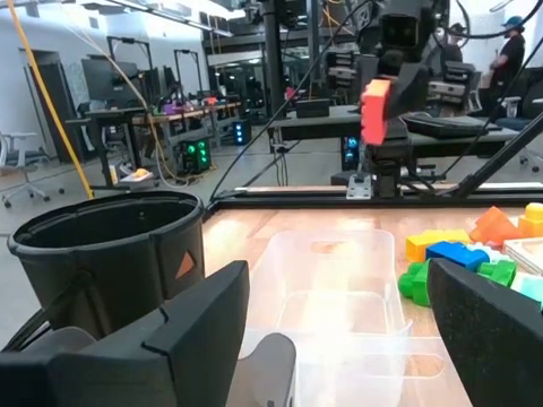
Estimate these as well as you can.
(1) Need to move the gripper away from the blue block located at <466, 256> — which way sideways should it go?
(a) left
(b) right
Solution: (a)
(2) Would the fingertips stop short of the blue block located at <466, 256> with the gripper advancing 10 cm?
(a) Yes
(b) No
Solution: (a)
(3) with the green block located at <499, 271> stationary, does the gripper need to move left to line up with it?
(a) No
(b) Yes
Solution: (a)
